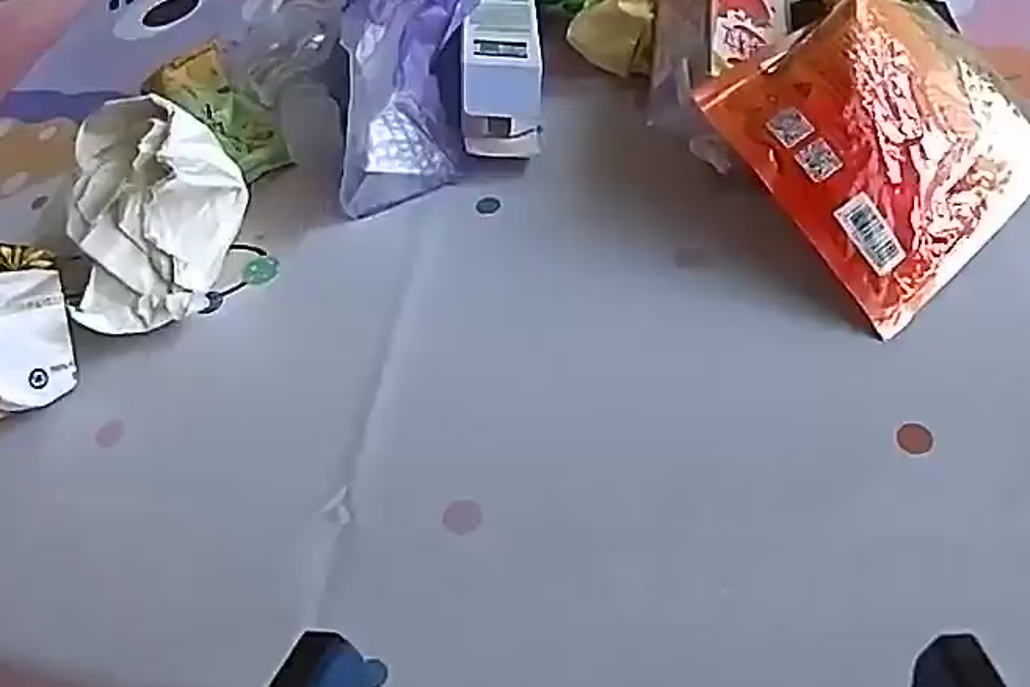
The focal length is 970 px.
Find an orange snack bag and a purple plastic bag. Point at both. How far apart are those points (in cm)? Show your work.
Orange snack bag: pixel (889, 145), depth: about 36.6 cm
Purple plastic bag: pixel (402, 10), depth: about 37.1 cm
Gap in the image plane: about 20.7 cm
Depth gap = 37.1 - 36.6 = 0.5 cm
Distance = sqrt(gap in the image plane^2 + depth gap^2) = sqrt(20.7^2 + 0.5^2) = 20.7 cm
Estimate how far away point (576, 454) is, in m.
0.328
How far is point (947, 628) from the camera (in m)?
0.282
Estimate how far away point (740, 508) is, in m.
0.312
